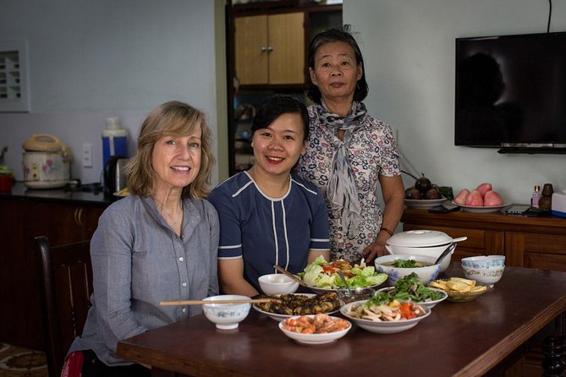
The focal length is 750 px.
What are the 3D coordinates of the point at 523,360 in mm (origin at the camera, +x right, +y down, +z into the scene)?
(1062, 761, 3312)

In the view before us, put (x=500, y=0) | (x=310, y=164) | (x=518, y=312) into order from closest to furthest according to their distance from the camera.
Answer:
(x=518, y=312) → (x=310, y=164) → (x=500, y=0)

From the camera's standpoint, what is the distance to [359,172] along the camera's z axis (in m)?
2.91

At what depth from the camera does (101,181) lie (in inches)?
180

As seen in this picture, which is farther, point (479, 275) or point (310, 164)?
point (310, 164)

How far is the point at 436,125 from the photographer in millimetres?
3869

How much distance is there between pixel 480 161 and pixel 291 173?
1.51 metres

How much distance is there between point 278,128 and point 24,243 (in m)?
2.38

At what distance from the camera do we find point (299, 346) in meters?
1.65

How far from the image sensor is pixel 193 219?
2188 millimetres

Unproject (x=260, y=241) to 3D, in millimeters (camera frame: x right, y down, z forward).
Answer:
(-73, 168, 2381)

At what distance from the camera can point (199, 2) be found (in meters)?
4.18

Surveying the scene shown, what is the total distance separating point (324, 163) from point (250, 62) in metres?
3.64

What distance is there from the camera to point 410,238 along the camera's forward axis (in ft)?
7.64

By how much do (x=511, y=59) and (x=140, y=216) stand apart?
221 centimetres

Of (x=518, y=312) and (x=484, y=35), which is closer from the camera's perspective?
(x=518, y=312)

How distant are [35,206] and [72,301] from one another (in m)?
1.97

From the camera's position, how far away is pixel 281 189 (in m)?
2.45

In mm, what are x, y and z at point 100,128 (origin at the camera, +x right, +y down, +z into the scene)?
(-1122, -366, 4602)

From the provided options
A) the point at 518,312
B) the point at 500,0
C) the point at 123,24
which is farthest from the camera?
the point at 123,24

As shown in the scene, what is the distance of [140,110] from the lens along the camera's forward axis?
4457 mm

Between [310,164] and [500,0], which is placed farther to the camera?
[500,0]

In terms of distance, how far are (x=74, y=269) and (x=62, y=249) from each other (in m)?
0.80
